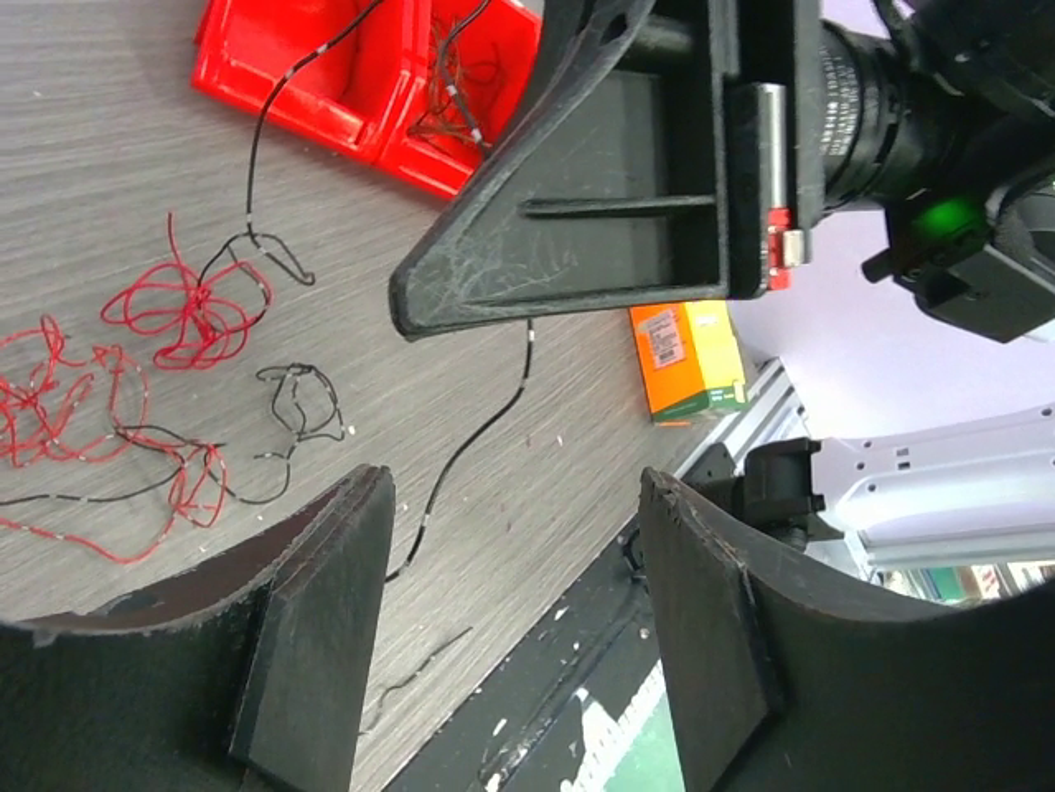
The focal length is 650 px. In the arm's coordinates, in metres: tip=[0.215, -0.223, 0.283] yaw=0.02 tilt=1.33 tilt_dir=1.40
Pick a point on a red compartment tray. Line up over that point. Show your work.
Red compartment tray: pixel (360, 103)
Going straight down, the gripper lands at: (203, 583)
Error right in the picture ~ 0.039 m
Error up in the picture ~ 0.339 m
Picture right, in the arm's axes = (cos(yaw), sin(yaw)) = (cos(0.02), sin(0.02)) = (1.000, 0.020)
Picture up, in the arm's axes = (-sin(yaw), cos(yaw)) = (-0.020, 1.000)
Move = error right * picture right + error up * picture up = 0.039 * (1.000, 0.020) + 0.339 * (-0.020, 1.000) = (0.032, 0.340) m
Target = tip + move = (0.215, -0.223) + (0.032, 0.340) = (0.247, 0.117) m
Distance to move = sqrt(0.032**2 + 0.340**2) = 0.342 m
Lined up already (within 0.02 m)? 0.342 >= 0.02, so no
